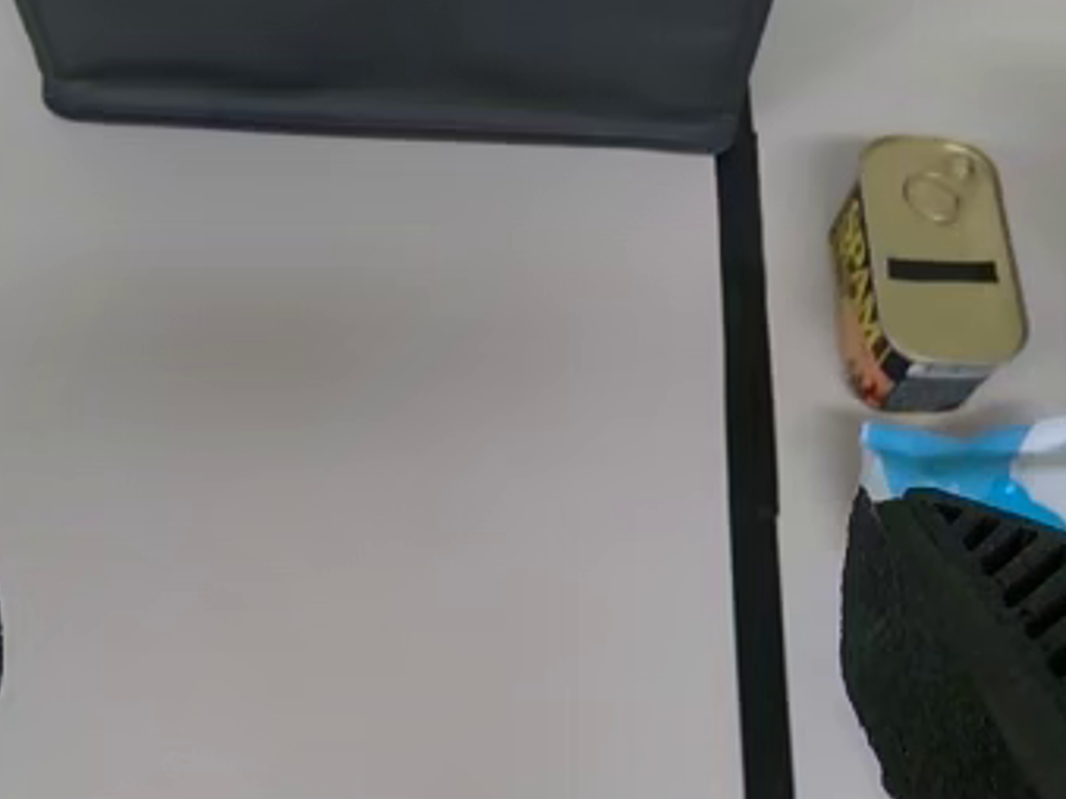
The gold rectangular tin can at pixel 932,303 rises 4.8 centimeters from the table.
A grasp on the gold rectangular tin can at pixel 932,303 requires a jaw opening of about 6.4 centimeters.
